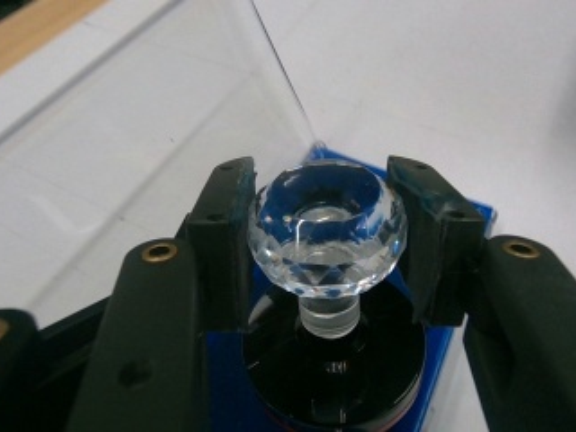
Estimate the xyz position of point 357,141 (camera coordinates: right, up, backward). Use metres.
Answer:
(0.037, 0.040, -0.208)

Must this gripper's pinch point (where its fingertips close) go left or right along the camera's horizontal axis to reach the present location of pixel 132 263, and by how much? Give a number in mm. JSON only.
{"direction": "left", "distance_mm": 38}

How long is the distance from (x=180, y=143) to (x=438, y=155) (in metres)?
0.137

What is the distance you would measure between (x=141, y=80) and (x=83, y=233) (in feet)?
0.369

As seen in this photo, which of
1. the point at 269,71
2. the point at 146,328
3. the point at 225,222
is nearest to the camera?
the point at 146,328

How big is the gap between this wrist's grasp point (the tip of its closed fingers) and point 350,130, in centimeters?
11.5

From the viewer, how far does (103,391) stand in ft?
0.163

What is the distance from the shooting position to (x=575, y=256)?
0.162 m

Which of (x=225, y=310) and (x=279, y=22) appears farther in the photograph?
(x=279, y=22)

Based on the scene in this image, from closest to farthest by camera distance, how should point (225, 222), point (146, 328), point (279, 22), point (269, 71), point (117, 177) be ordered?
point (146, 328) → point (225, 222) → point (117, 177) → point (269, 71) → point (279, 22)

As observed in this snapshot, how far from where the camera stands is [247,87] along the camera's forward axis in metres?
0.238

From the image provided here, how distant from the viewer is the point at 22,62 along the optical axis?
0.270 m

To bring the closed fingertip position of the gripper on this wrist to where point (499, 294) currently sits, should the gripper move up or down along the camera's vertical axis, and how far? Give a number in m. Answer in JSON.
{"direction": "down", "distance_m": 0.018}

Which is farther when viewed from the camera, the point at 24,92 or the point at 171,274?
the point at 24,92

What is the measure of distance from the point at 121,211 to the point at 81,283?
39 millimetres

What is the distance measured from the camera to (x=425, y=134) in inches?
8.13

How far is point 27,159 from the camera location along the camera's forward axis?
0.219 meters

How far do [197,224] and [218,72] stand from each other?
0.636 ft

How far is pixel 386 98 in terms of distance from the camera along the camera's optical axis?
8.82 inches

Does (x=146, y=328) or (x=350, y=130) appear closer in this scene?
(x=146, y=328)

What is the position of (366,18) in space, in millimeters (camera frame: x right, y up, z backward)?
(55, 138, -270)

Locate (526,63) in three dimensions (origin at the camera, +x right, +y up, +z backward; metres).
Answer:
(0.146, 0.093, -0.232)

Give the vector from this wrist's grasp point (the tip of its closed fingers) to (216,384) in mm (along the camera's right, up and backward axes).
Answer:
(-32, -60, -22)

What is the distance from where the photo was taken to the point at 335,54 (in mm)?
250

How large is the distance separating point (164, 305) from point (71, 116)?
0.707 ft

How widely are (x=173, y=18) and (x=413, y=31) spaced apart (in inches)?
6.72

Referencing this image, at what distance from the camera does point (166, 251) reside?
8.0 centimetres
